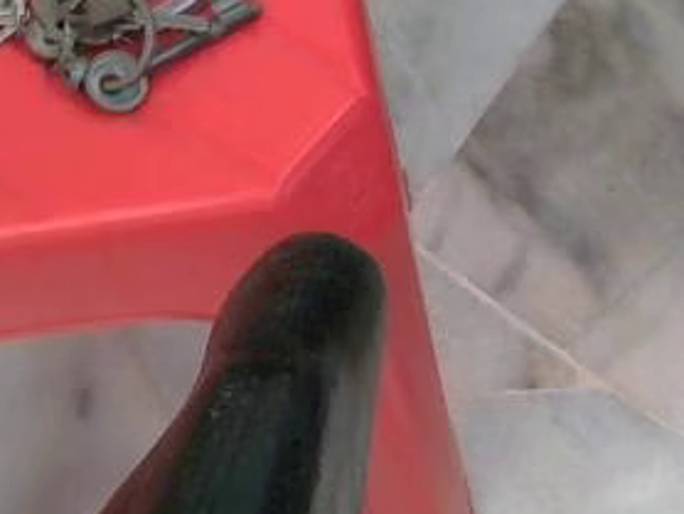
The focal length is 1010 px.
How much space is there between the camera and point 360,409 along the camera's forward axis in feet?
0.287

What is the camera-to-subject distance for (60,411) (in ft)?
2.572

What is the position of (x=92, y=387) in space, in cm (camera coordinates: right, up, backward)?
(-18.4, -9.9, -79.2)

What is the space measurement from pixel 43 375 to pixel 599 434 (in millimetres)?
420

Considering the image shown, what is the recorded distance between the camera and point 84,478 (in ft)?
2.487

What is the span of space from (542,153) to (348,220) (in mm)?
557

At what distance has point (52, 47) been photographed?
0.339 meters

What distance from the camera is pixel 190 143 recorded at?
1.067 ft

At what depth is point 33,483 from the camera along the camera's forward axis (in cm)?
76.0

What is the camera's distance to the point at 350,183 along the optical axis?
336 mm

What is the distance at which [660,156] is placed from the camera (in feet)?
2.810

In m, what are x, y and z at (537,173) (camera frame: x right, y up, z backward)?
(0.167, 0.071, -0.859)

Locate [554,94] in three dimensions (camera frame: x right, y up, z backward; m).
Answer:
(0.191, 0.146, -0.898)

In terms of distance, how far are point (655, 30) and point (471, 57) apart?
0.583 feet

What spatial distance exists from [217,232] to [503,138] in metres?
0.594

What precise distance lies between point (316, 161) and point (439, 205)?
535 millimetres

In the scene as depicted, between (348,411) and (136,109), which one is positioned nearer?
(348,411)

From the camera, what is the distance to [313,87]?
335mm

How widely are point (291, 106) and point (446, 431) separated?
26.9 cm
